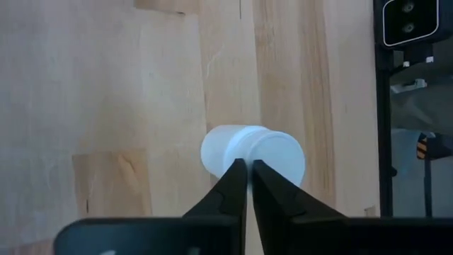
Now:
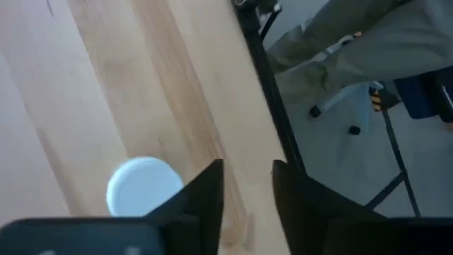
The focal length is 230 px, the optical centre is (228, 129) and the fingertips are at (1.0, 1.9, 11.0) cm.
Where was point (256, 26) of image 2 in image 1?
[389, 65]
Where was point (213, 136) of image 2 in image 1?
[330, 164]
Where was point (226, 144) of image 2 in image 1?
[337, 173]
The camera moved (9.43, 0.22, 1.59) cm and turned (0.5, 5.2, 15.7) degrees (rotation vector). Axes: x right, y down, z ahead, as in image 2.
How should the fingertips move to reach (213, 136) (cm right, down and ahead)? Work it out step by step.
In image 1: (330, 164)
Lens distortion: small
With the camera's turn undone = (330, 164) rotated by (-0.5, -5.2, -15.7) degrees = (312, 140)
Parallax in x = 312 − 213 = 99 px
Pixels from centre = 312 − 228 = 84 px
Depth = (focal length × move right − pixels from centre × move ahead) ÷ parallax = (230 × 9.43 − 84 × 1.59) ÷ 99 = (2168.9 − 133.56) ÷ 99 = 2035.34 ÷ 99 = 20.6 cm
Right of the camera = (x − centre x) × depth ÷ focal length = (213 − 228) × 20.6 ÷ 230 = -1.3 cm
Down from the camera = (y − centre y) × depth ÷ focal length = (136 − 129) × 20.6 ÷ 230 = 0.6 cm
Offset = (right, down, depth) − fingertips = (-1.3, 0.6, 20.6) − (1.0, 1.9, 11.0) = (-2.3, -1.3, 9.6) cm
If I closed now, would that point be between the fingertips? no
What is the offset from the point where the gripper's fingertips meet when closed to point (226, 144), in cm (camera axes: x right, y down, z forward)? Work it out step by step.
In image 1: (337, 173)
Lens distortion: small
With the camera's turn undone = (337, 173) rotated by (-0.5, -5.2, -15.7) degrees = (320, 146)
Parallax in x = 320 − 226 = 94 px
Pixels from centre = 320 − 228 = 92 px
Depth = (focal length × move right − pixels from centre × move ahead) ÷ parallax = (230 × 9.43 − 92 × 1.59) ÷ 94 = (2168.9 − 146.28) ÷ 94 = 2022.62 ÷ 94 = 21.5 cm
Right of the camera = (x − centre x) × depth ÷ focal length = (226 − 228) × 21.5 ÷ 230 = -0.2 cm
Down from the camera = (y − centre y) × depth ÷ focal length = (144 − 129) × 21.5 ÷ 230 = 1.4 cm
Offset = (right, down, depth) − fingertips = (-0.2, 1.4, 21.5) − (1.0, 1.9, 11.0) = (-1.2, -0.5, 10.5) cm
If I closed now, would that point be between the fingertips? no
